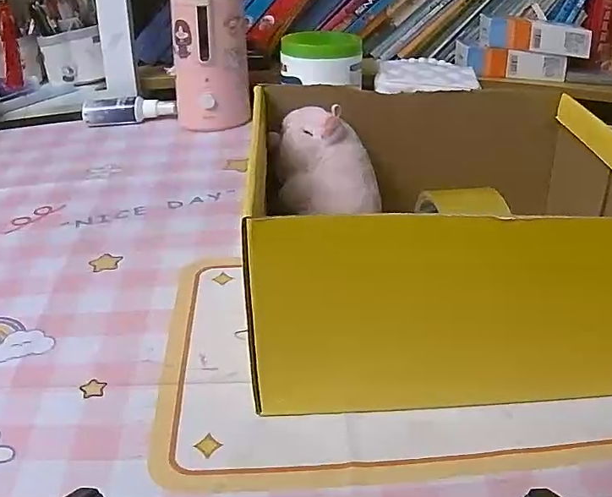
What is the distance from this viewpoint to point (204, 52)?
667mm

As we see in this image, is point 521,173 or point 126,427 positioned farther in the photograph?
point 521,173

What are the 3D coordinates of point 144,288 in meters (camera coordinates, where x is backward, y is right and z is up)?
(-0.436, -0.113, -0.027)

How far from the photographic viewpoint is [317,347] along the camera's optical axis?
30.1cm

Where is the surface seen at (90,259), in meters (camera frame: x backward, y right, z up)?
(-0.471, -0.166, -0.006)

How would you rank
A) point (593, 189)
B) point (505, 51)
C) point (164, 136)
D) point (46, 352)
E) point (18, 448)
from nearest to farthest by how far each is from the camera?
1. point (18, 448)
2. point (46, 352)
3. point (593, 189)
4. point (164, 136)
5. point (505, 51)

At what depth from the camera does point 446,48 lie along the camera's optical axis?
0.826 meters

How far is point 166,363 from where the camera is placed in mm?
364

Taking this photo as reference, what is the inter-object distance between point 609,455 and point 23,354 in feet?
1.162

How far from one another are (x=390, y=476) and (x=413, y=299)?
8.7 cm

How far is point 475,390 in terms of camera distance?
317mm

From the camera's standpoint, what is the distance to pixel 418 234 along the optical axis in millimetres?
268

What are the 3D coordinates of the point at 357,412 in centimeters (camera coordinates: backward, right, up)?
(-32.6, 2.7, -8.6)

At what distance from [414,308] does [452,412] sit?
0.075 meters

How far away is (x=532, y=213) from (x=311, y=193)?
20.3cm

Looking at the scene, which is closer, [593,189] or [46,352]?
[46,352]

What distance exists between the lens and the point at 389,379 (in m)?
0.312

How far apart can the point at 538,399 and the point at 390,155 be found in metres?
0.224

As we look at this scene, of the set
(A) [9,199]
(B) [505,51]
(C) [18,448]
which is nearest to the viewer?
(C) [18,448]

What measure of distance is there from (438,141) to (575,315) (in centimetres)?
21.4

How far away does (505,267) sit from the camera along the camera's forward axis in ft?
0.909

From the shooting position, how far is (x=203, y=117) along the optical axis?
70.6 cm

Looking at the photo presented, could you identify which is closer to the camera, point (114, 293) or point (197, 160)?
point (114, 293)
